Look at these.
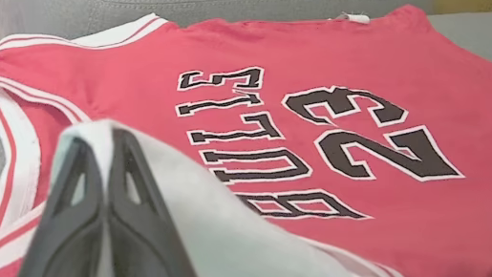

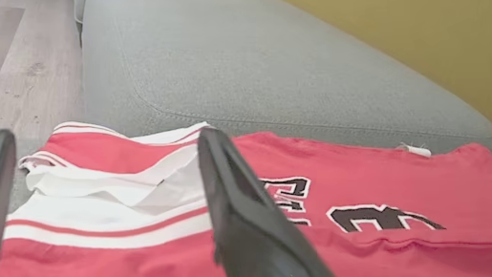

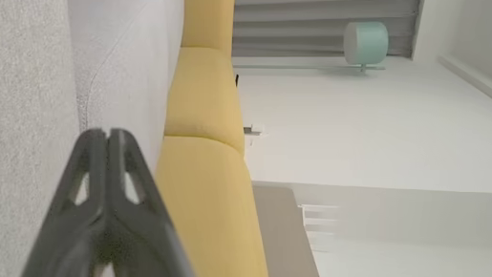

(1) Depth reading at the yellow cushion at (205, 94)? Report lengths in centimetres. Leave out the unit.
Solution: 216.0
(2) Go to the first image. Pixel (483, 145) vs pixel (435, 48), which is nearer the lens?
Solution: pixel (483, 145)
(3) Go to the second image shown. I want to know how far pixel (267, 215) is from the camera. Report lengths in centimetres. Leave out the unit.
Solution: 8.4
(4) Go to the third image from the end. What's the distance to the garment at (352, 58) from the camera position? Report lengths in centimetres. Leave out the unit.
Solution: 43.2
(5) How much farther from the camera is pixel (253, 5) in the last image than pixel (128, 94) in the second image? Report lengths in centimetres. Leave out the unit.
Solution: 310.0
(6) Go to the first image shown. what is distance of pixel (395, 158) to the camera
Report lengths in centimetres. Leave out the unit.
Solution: 32.5
